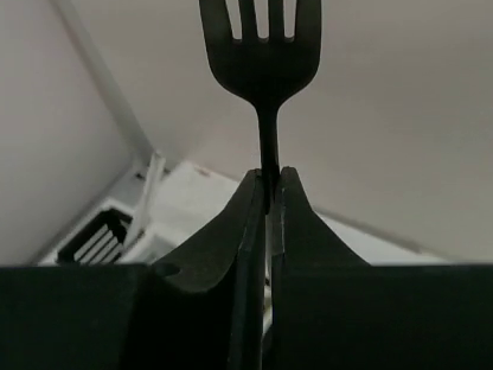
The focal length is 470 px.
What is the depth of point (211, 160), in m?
0.746
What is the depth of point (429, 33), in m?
0.369
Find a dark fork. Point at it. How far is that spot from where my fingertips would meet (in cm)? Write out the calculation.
Where the fingertips would meet: pixel (275, 178), depth: about 14.9 cm
Dark fork: pixel (263, 70), depth: about 13.0 cm
Ahead = object depth - fingertip depth = 13.0 - 14.9 = -1.9 cm
Right of the fingertips: about -0.2 cm
Down from the fingertips: about -3.2 cm
Straight-line distance = sqrt(ahead^2 + right^2 + down^2) = sqrt((-1.9)^2 + (-0.2)^2 + (-3.2)^2) = 3.7 cm
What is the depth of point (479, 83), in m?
0.372
